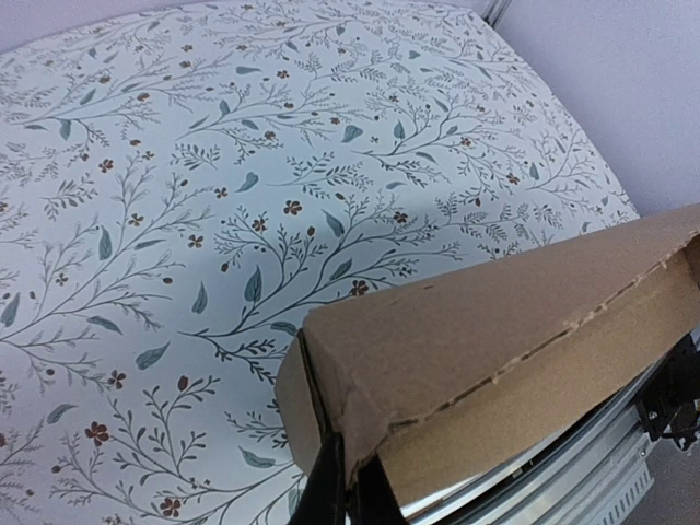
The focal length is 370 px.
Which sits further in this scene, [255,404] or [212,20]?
[212,20]

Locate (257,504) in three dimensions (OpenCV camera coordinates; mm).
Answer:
(-64, 177, 222)

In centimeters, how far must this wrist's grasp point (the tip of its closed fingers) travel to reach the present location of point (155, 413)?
21.1

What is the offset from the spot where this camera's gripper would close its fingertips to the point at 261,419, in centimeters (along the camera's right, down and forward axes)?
(-6.3, 6.7, 16.0)

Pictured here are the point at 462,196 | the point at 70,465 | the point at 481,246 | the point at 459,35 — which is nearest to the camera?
the point at 70,465

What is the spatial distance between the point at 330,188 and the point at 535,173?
0.938 ft

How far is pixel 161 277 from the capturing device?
0.925 ft

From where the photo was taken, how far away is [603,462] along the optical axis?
288mm

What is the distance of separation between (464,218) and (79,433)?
16.04 inches

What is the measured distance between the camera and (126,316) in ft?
0.855

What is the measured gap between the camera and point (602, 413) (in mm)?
314

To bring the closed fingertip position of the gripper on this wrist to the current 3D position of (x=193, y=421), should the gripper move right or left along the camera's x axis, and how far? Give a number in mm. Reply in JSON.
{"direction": "left", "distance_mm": 113}

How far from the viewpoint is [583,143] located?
1.720ft

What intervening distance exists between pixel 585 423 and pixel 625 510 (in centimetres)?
12.8

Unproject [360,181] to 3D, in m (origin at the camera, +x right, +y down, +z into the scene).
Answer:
(0.014, -0.076, 0.370)

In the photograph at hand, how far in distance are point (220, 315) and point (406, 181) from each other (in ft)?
0.754

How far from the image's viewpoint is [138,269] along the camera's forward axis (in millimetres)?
280

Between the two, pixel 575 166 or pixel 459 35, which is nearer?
pixel 575 166

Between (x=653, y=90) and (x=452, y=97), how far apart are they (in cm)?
37.6

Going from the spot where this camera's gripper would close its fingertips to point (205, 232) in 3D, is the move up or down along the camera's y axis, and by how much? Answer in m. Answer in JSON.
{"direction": "up", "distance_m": 0.074}

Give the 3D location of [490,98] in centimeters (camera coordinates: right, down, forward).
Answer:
(21.7, -23.8, 50.1)

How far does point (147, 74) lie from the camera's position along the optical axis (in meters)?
0.378

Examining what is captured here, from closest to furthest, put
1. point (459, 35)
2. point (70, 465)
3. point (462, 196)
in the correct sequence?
1. point (70, 465)
2. point (462, 196)
3. point (459, 35)

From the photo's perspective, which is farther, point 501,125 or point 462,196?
point 501,125

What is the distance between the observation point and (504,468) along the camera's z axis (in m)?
0.272

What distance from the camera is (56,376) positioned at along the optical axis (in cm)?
22.4

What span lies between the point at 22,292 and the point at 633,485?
0.651 meters
